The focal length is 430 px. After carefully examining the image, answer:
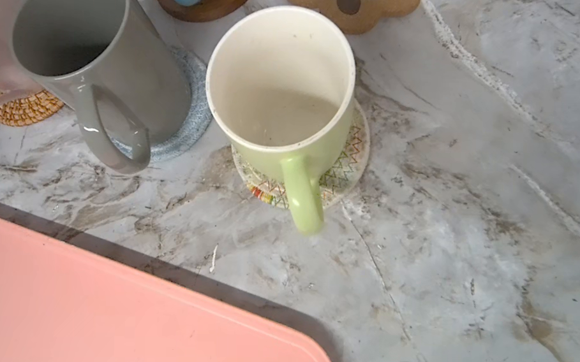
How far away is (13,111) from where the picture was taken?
0.377 m

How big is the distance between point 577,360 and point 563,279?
0.143ft

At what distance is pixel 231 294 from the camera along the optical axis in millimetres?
312

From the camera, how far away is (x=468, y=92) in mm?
327

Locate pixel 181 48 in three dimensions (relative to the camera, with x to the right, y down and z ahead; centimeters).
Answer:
(-9.7, -11.1, 37.0)

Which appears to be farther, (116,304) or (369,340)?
(116,304)

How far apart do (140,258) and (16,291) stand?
10.2 cm

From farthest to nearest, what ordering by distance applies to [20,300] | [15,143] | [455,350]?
[15,143] > [20,300] > [455,350]

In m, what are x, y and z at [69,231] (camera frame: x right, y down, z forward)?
(-0.178, 0.037, 0.342)

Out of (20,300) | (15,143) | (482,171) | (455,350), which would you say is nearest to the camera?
(455,350)

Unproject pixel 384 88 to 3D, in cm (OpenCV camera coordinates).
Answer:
(7.3, -6.9, 33.7)

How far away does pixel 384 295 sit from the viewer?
0.978ft

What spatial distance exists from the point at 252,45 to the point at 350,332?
185mm

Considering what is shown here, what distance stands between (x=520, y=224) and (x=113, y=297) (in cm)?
29.0

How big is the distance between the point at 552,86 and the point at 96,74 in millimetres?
314

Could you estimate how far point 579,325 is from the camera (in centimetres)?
27.9

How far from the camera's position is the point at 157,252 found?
12.90 inches

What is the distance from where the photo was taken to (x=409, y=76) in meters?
0.337

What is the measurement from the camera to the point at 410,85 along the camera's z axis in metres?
0.335

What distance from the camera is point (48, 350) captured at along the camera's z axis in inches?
12.49

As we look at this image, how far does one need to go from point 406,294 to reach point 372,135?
10.8 centimetres

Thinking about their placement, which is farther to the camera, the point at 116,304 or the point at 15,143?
the point at 15,143

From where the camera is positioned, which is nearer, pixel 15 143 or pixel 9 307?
pixel 9 307
